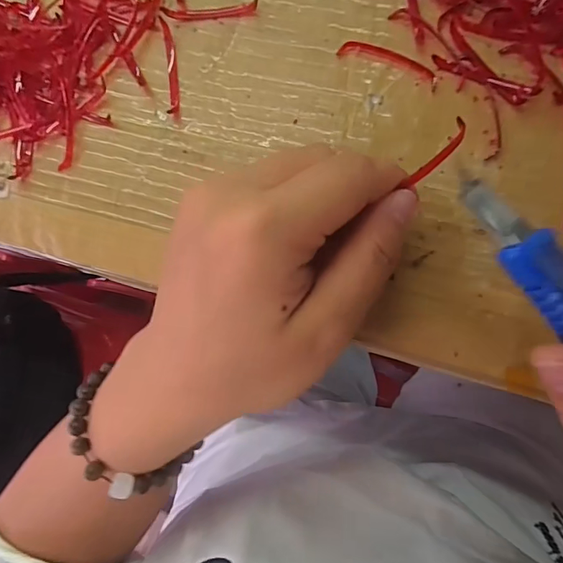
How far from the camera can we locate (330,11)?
19.9 cm

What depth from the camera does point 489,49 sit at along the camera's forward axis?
187 mm

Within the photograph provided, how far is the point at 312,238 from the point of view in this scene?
0.128 m

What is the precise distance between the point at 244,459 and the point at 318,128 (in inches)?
12.01

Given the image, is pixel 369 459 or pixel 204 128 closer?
pixel 204 128

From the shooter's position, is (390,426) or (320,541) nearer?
(320,541)

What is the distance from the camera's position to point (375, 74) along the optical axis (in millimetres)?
192

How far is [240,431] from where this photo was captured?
16.22 inches

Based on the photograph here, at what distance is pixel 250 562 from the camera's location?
19.3 cm

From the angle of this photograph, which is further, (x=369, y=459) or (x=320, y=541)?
(x=369, y=459)

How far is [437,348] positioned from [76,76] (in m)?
0.207

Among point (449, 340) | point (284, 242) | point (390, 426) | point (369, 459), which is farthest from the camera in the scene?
point (390, 426)

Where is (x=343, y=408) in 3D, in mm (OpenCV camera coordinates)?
(59, 120, 416)

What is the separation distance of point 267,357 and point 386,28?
0.155 meters

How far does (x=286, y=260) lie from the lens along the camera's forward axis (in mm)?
126

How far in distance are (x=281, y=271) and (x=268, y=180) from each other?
29 millimetres

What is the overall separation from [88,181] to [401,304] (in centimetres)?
15.3

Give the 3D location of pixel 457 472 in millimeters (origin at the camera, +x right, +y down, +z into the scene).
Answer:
(124, 134, 310)

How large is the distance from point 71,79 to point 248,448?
0.319m

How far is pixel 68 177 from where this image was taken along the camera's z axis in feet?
0.683

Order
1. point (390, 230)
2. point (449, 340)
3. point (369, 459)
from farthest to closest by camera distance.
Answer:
1. point (369, 459)
2. point (449, 340)
3. point (390, 230)

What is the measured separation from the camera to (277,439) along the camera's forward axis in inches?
15.35

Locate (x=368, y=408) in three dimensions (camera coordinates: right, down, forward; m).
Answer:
(0.081, 0.118, 0.411)
